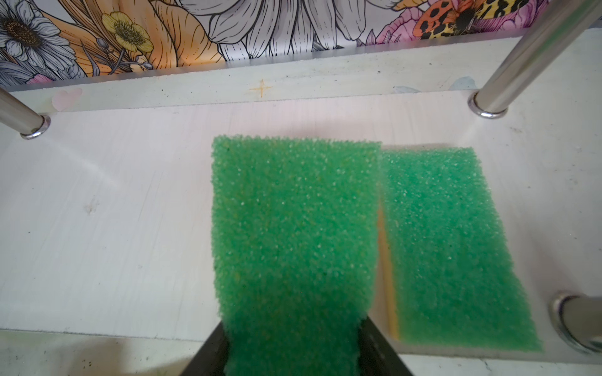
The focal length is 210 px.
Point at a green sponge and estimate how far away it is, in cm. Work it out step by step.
Location: (462, 304)
Opposite edges: (390, 260), (505, 244)
Span in pixels = √((505 - 390)² + (260 - 244)²) = 116 px
Actual span ≈ 6.7 cm
Distance from the camera = focal length × actual span / span in pixels = 210 × 6.7 / 116 = 12.1 cm
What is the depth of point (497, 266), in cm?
12.0
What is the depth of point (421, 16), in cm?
32.4
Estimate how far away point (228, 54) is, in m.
0.367
